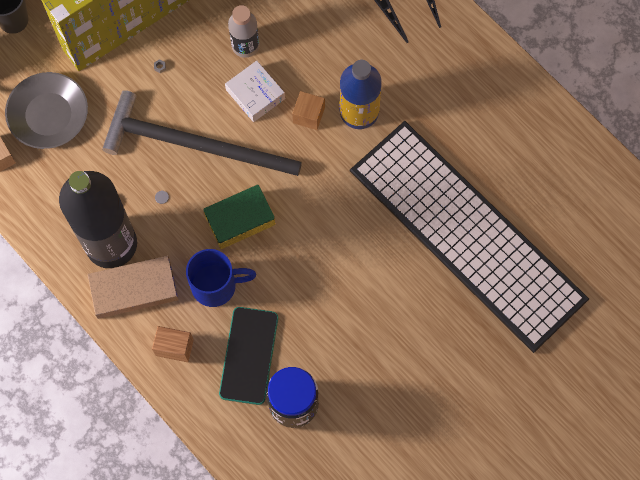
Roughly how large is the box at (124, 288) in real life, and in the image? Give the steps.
Physical span: about 13.5 cm
Edges: (92, 296), (173, 277)
Span in the image = sqrt((173 - 92)^2 + (296 - 277)^2) = 83 px
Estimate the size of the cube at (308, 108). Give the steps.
Physical span: about 5.4 cm
Edges: (303, 125), (313, 95)
Span in the image = sqrt((313 - 303)^2 + (125 - 95)^2) = 32 px
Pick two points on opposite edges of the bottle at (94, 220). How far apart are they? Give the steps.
Physical span: about 8.5 cm
Edges: (73, 231), (123, 206)
Span in the image = sqrt((123 - 73)^2 + (231 - 206)^2) = 56 px
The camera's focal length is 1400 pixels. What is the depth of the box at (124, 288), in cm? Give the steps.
Distance = focal length * physical span / span in the image = 1400 * 13.5 / 83 = 227.7 cm
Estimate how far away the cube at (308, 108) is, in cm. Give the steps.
Distance = focal length * physical span / span in the image = 1400 * 5.4 / 32 = 236.3 cm
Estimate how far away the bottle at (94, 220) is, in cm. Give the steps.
Distance = focal length * physical span / span in the image = 1400 * 8.5 / 56 = 212.5 cm
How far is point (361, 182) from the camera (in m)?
2.361
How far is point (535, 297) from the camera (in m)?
2.290
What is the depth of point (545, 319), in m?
2.275
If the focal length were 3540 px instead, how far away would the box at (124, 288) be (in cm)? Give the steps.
Distance = focal length * physical span / span in the image = 3540 * 13.5 / 83 = 575.8 cm
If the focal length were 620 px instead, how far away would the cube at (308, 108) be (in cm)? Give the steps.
Distance = focal length * physical span / span in the image = 620 * 5.4 / 32 = 104.6 cm
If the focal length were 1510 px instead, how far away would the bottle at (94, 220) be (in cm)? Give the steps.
Distance = focal length * physical span / span in the image = 1510 * 8.5 / 56 = 229.2 cm
